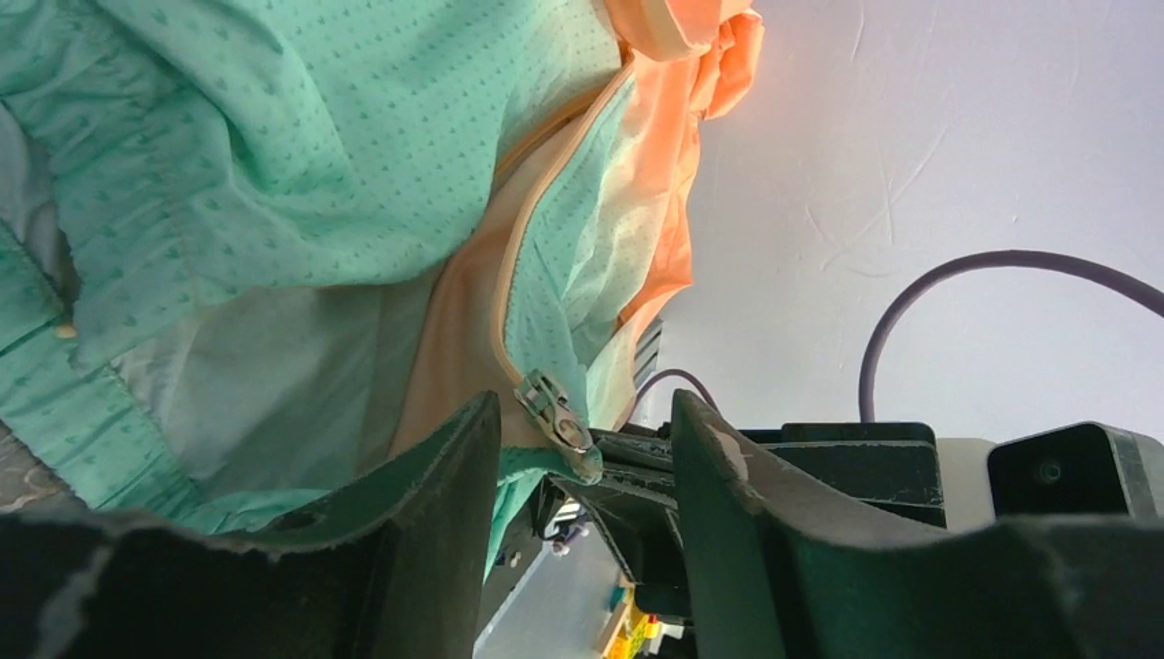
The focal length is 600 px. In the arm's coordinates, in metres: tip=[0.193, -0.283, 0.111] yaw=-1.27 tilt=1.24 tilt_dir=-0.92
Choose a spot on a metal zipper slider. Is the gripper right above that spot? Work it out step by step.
Metal zipper slider: at (553, 408)
Spot straight below the gripper: (277, 335)
Offset right in the picture ~ -0.005 m (measured in the arm's xy plane; from this camera angle, the point appears right of the landing spot)
Offset up in the picture ~ 0.001 m
Picture right, in the arm's axes = (cos(yaw), sin(yaw)) = (cos(-1.27), sin(-1.27)) = (0.296, -0.955)
Picture up, in the arm's axes = (-sin(yaw), cos(yaw)) = (0.955, 0.296)
Move = offset right * picture right + offset up * picture up = -0.005 * (0.296, -0.955) + 0.001 * (0.955, 0.296) = (-0.001, 0.005) m
Goal = tip + move = (0.193, -0.283) + (-0.001, 0.005) = (0.192, -0.278) m
Length of the move = sqrt((-0.001)**2 + 0.005**2) = 0.005 m
Lined up (within 0.02 m)? 0.005 < 0.02, so yes
